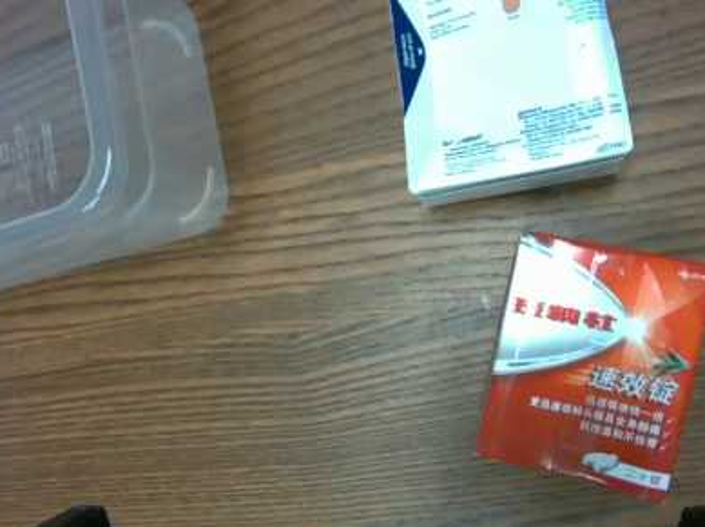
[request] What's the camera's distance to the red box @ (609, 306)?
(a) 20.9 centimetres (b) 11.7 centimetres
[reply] a
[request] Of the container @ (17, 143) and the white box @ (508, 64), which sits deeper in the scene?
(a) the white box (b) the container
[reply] b
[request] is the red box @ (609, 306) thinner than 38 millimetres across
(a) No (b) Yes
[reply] a
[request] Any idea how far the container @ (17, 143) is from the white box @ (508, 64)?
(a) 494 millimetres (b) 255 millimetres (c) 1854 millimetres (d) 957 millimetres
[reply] b
